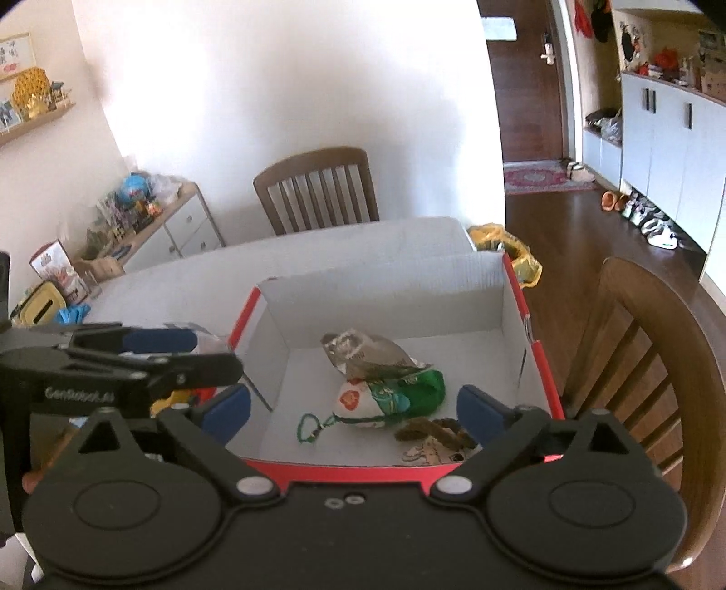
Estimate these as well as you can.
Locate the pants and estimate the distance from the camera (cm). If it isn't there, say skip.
skip
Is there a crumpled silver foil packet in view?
Yes
